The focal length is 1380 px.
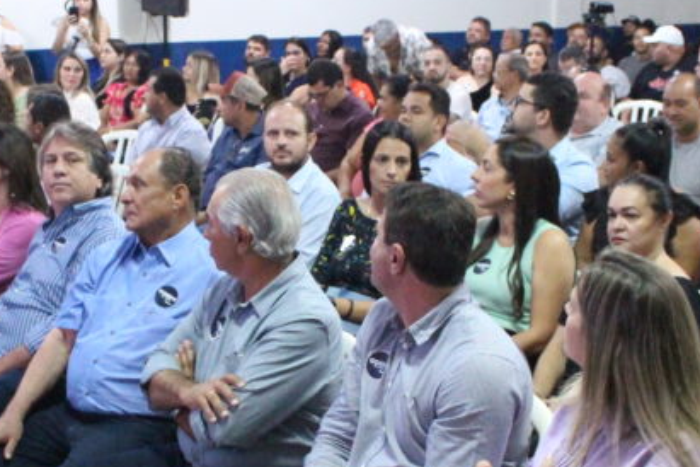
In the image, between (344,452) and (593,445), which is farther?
(344,452)

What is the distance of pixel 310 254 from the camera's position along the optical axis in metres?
4.30

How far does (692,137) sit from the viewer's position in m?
5.26

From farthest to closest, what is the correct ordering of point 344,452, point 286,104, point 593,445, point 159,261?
point 286,104
point 159,261
point 344,452
point 593,445

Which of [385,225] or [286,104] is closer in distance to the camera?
[385,225]

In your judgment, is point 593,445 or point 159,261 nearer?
point 593,445

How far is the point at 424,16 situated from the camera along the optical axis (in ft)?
41.4

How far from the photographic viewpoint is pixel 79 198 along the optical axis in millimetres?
3533

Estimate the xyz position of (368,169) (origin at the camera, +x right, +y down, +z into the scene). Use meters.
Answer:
(0.05, -0.19, 4.06)

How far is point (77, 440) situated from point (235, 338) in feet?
1.82

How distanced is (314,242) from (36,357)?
4.24ft

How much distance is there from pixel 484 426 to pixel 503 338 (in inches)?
6.5

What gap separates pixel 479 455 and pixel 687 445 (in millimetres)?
396

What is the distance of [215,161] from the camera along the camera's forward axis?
20.3 ft

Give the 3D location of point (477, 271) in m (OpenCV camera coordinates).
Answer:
(0.33, 0.10, 3.59)

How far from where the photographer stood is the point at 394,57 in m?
9.95

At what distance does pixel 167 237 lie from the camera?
10.6 feet

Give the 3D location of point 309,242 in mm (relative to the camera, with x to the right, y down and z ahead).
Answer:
(-131, 31, 4375)

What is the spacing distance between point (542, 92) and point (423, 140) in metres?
0.46

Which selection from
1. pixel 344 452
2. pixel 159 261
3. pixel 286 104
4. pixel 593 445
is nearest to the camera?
pixel 593 445

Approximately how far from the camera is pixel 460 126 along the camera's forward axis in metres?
5.72

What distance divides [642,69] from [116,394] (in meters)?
7.45

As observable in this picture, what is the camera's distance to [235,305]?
9.27 ft
